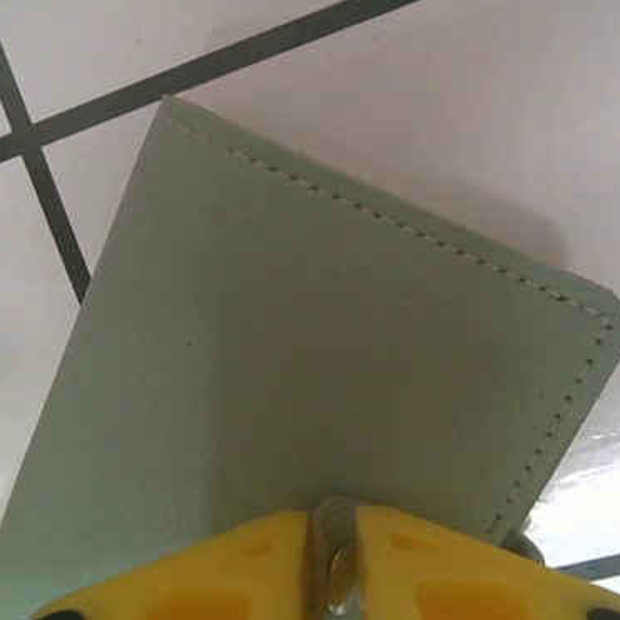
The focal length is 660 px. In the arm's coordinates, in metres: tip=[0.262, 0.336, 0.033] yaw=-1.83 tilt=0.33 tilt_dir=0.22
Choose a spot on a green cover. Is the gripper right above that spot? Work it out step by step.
Green cover: pixel (294, 338)
Going straight down, the gripper lands at: (334, 538)
Gap right in the image ≈ -0.005 m
Gap up in the image ≈ 0.029 m
Image right, in the arm's axes = (cos(yaw), sin(yaw)) = (cos(-1.83), sin(-1.83)) = (-0.256, -0.967)
Image up, in the arm's axes = (-sin(yaw), cos(yaw)) = (0.967, -0.256)
Move = gap right · image right + gap up · image up = -0.005 · (-0.256, -0.967) + 0.029 · (0.967, -0.256) = (0.029, -0.003) m
New position = tip + move = (0.262, 0.336) + (0.029, -0.003) = (0.291, 0.333) m
Length of the move = √(0.029² + (-0.003)²) = 0.029 m
Lined up (within 0.02 m)? 0.029 ≥ 0.02, so no
